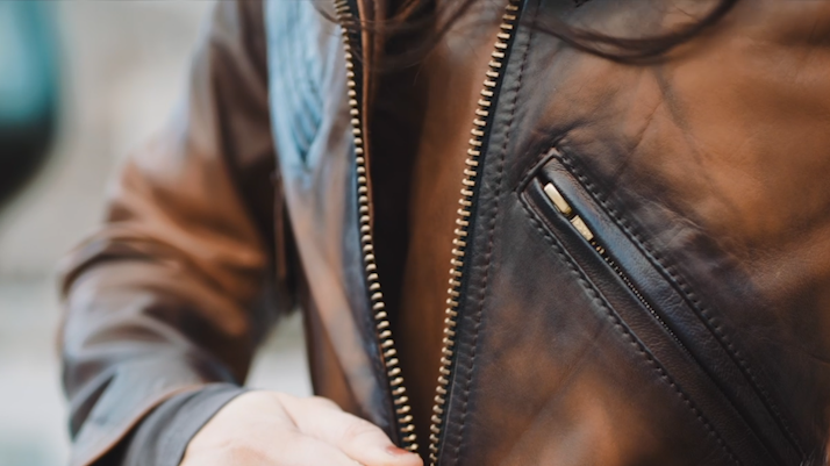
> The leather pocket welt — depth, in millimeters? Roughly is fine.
520
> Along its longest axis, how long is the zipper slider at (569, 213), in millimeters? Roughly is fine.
36
